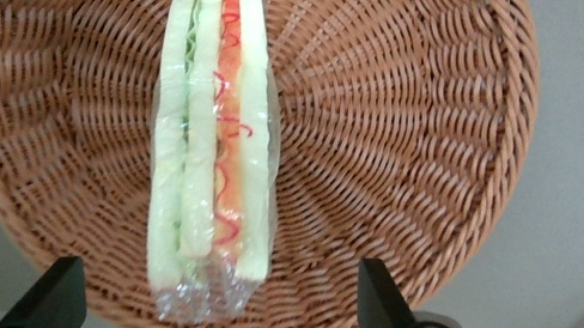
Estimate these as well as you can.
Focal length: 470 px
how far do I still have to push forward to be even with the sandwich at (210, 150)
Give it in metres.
0.036 m
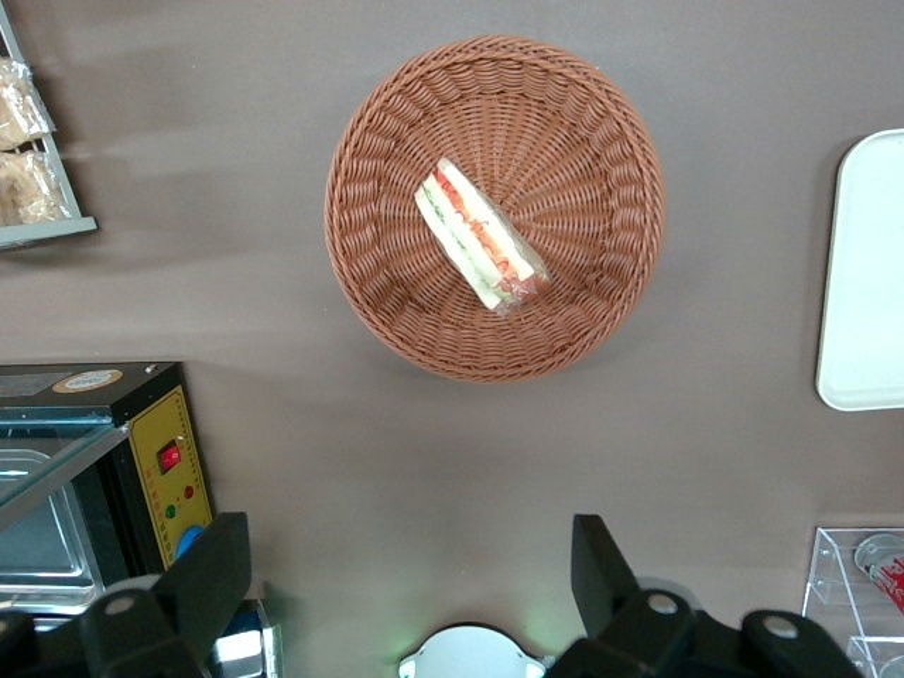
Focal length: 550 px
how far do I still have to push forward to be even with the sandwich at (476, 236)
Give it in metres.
0.294 m
